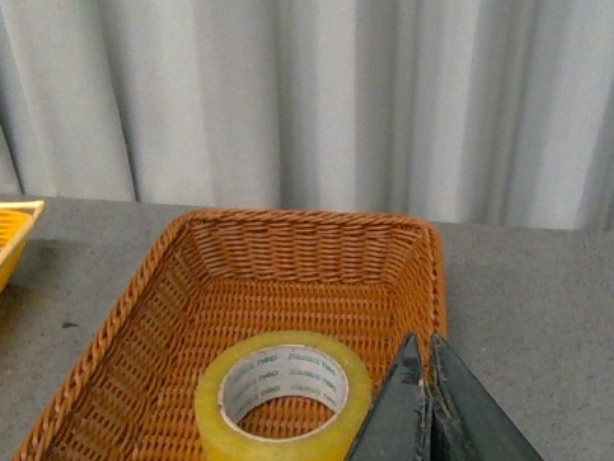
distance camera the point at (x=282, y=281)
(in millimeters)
Close to 568 mm.
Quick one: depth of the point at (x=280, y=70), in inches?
Roughly 25.1 in from the viewpoint.
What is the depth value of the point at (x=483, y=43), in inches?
I'd estimate 22.6 in.
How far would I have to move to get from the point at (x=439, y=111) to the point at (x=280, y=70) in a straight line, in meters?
Approximately 0.174 m.
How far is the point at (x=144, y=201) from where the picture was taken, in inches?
Roughly 29.3 in from the viewpoint.
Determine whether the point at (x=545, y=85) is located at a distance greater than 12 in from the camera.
Yes.
